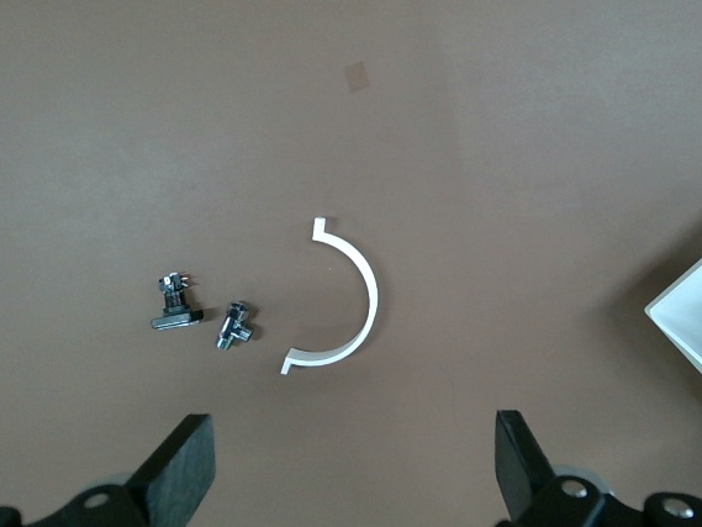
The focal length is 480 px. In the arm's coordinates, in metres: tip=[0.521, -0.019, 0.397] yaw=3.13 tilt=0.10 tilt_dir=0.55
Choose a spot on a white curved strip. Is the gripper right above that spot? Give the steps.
White curved strip: at (371, 296)
Going straight down, the gripper lands at: (407, 247)
Error right in the picture ≈ -0.042 m
Error up in the picture ≈ -0.057 m
Picture right, in the arm's axes = (cos(yaw), sin(yaw)) = (cos(3.13), sin(3.13)) = (-1.000, 0.012)
Picture up, in the arm's axes = (-sin(yaw), cos(yaw)) = (-0.012, -1.000)
Move = error right × picture right + error up × picture up = -0.042 × (-1.000, 0.012) + (-0.057) × (-0.012, -1.000) = (0.043, 0.056) m
Goal = tip + move = (0.521, -0.019) + (0.043, 0.056) = (0.564, 0.037) m
Length of the move = √(0.043² + 0.056²) = 0.071 m
Lined up (within 0.02 m)? 0.071 ≥ 0.02, so no
